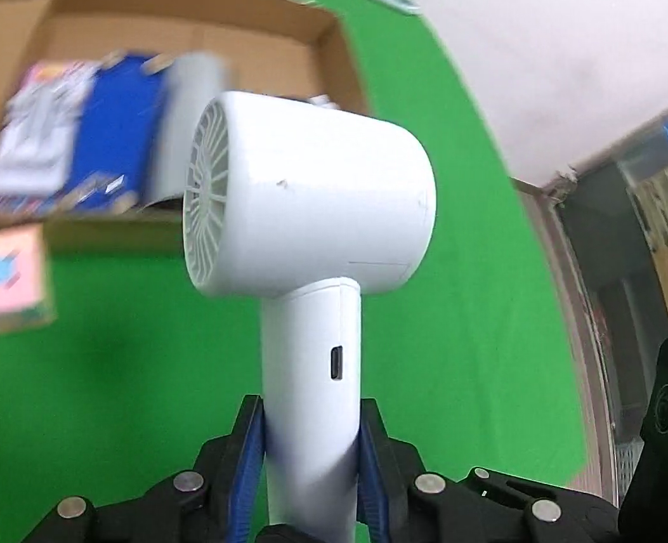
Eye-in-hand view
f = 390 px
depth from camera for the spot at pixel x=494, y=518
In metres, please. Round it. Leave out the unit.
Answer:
0.07
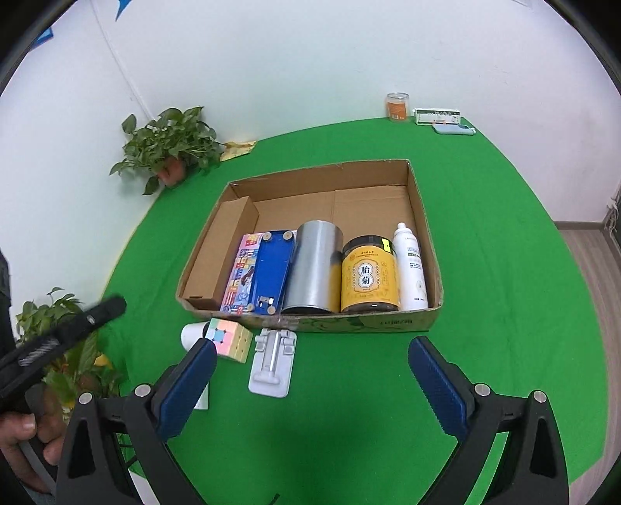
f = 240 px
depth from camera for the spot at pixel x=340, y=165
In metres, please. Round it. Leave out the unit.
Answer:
0.53
